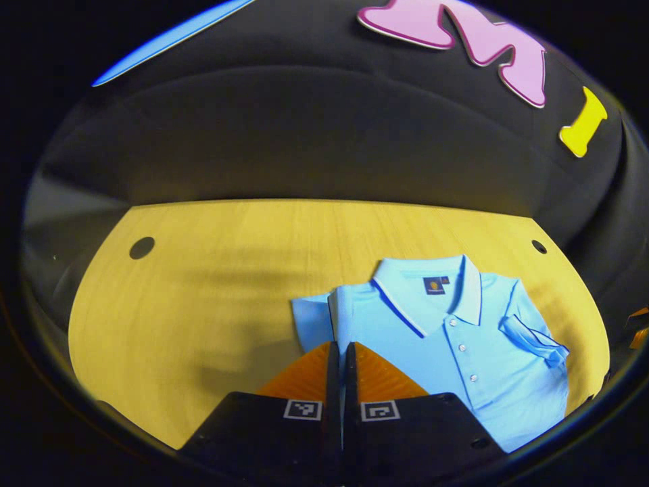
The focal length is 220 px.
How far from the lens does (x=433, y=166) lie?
0.288 m

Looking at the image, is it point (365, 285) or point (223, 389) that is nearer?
point (223, 389)

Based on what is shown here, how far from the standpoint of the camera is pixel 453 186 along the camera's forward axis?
332 millimetres

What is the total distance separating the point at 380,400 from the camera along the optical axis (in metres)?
0.065

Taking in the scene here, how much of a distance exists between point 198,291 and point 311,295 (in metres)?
0.143

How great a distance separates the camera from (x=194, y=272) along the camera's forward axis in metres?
0.249

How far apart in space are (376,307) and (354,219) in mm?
178

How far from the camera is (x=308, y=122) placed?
22.4 cm

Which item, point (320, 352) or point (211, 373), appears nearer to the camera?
point (320, 352)

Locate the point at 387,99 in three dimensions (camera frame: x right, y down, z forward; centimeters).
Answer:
(6.7, -19.0, 19.0)

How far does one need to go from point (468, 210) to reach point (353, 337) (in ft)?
1.348

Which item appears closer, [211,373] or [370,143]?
[211,373]

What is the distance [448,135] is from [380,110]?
0.360 feet

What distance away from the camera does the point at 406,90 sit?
0.576 ft

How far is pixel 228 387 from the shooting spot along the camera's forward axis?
0.484ft

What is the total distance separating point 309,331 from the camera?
20.1 cm

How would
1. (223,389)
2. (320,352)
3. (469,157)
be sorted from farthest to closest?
1. (469,157)
2. (223,389)
3. (320,352)

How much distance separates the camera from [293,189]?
0.346 metres

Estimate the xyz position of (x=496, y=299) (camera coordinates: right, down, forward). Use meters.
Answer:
(0.247, 0.092, 0.230)

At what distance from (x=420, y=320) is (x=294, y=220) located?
0.243 meters

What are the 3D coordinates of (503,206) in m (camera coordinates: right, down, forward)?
(0.423, -0.105, 0.379)

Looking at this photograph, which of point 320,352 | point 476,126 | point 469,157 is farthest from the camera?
point 469,157

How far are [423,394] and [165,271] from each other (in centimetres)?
32.5
